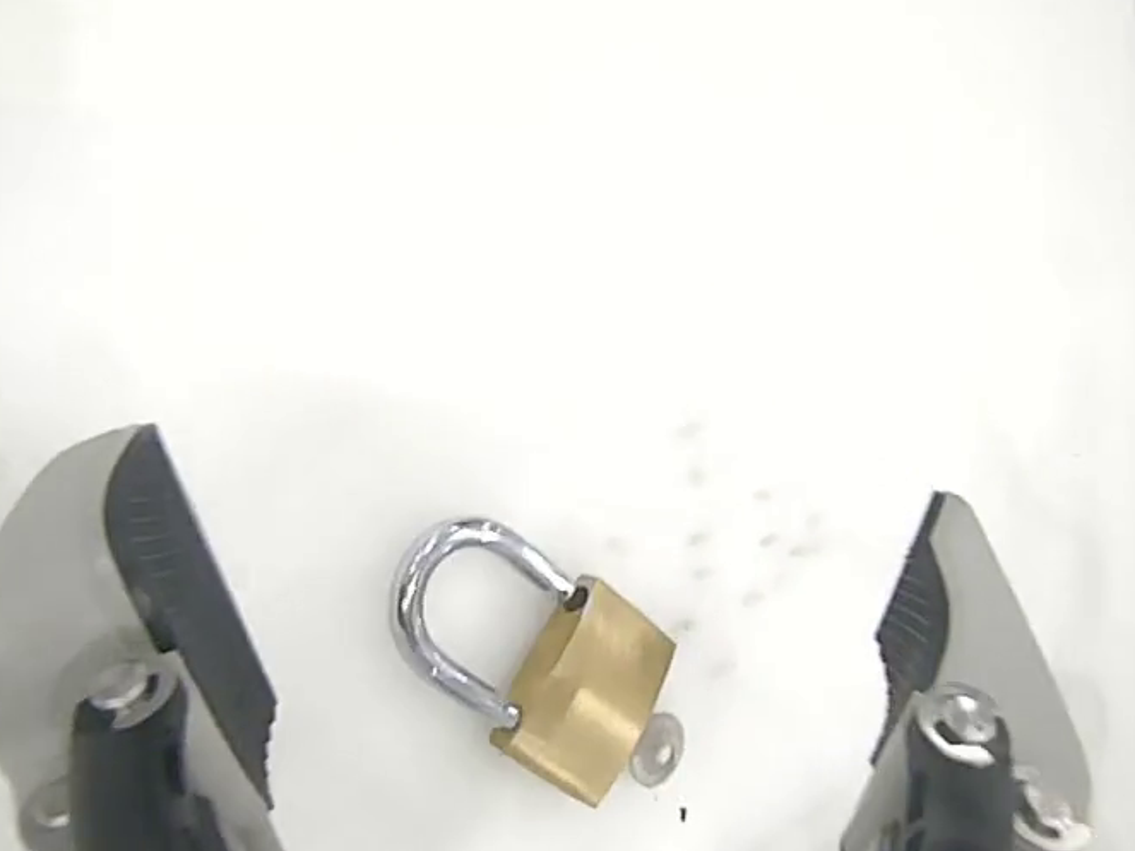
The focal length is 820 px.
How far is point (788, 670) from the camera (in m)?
0.26
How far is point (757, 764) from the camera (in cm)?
25.1
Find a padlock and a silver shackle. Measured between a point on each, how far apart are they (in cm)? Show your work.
Padlock: at (577, 716), depth: about 18.3 cm
Silver shackle: at (463, 535), depth: about 17.9 cm
Offset in the image plane: about 4.8 cm
Depth offset = 18.3 - 17.9 = 0.4 cm
Straight-line distance = sqrt(offset in the image plane^2 + depth offset^2) = sqrt(4.8^2 + 0.4^2) = 4.8 cm
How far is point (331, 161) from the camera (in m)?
0.16
